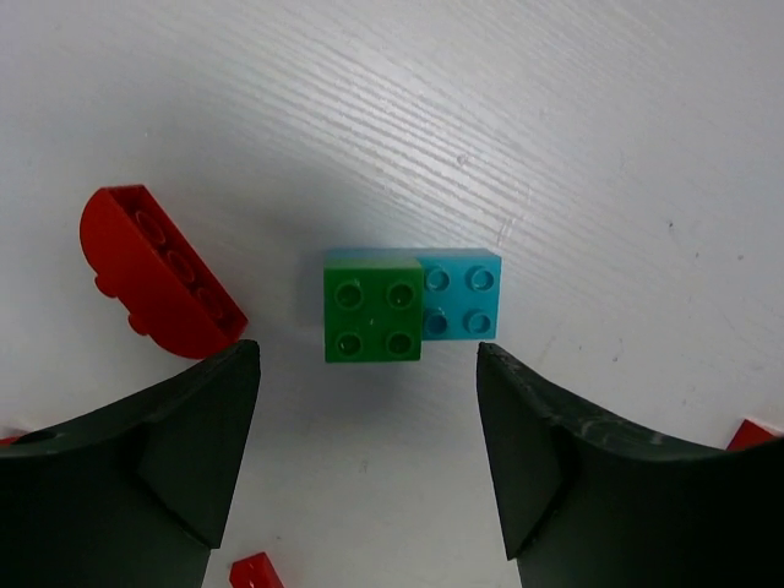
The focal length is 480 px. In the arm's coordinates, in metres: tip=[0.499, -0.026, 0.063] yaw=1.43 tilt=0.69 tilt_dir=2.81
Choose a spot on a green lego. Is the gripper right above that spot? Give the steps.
Green lego: pixel (374, 306)
Spot straight below the gripper: (363, 347)
Error right in the image ≈ 0.003 m
Error up in the image ≈ 0.013 m
Image right, in the arm's axes = (cos(yaw), sin(yaw)) = (cos(1.43), sin(1.43)) = (0.140, 0.990)
Image up, in the arm's axes = (-sin(yaw), cos(yaw)) = (-0.990, 0.140)
Move = error right · image right + error up · image up = 0.003 · (0.140, 0.990) + 0.013 · (-0.990, 0.140) = (-0.012, 0.005) m
New position = tip + move = (0.499, -0.026) + (-0.012, 0.005) = (0.487, -0.021) m
Distance to move = √((-0.012)² + 0.005²) = 0.013 m
Lined up (within 0.02 m)? 0.013 < 0.02, so yes
